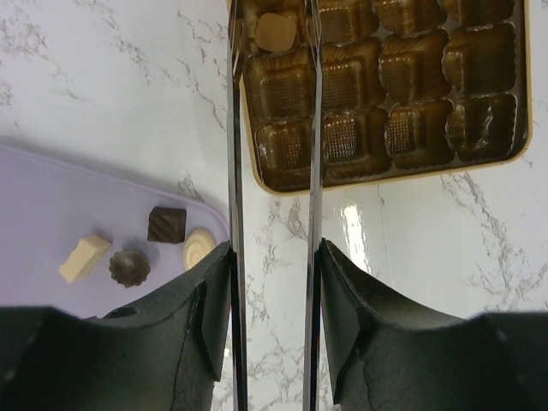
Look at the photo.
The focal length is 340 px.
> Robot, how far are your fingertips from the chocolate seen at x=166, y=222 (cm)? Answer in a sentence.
Distance from the claw tips to the chocolate seen at x=166, y=222 is estimated at 13.6 centimetres.
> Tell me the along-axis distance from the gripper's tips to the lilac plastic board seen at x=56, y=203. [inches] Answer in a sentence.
Projected onto the approach axis, the distance from the fingertips to the lilac plastic board seen at x=56, y=203 comes to 3.5 inches.
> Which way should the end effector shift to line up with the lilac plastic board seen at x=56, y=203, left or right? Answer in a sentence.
Aligning the TCP with the lilac plastic board seen at x=56, y=203 requires a shift to the left.
